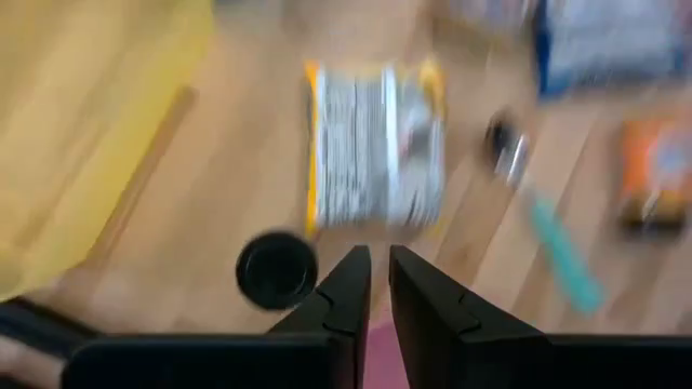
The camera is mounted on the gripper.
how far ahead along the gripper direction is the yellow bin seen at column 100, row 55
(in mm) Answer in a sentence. In the gripper's forward direction, the gap from the tips to the yellow bin seen at column 100, row 55 measures 200 mm.
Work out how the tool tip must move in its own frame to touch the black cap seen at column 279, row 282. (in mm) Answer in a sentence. My fingers reach the black cap seen at column 279, row 282 once I move 47 mm to the left, 51 mm down and 63 mm forward.
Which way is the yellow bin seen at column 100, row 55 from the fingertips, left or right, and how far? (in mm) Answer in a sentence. The left/right gap between the gripper fingers and the yellow bin seen at column 100, row 55 measures 209 mm to the left.
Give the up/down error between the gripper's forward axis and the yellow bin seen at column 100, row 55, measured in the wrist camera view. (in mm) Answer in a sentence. The gripper-frame vertical offset from the gripper line to the yellow bin seen at column 100, row 55 comes out to 68 mm up.
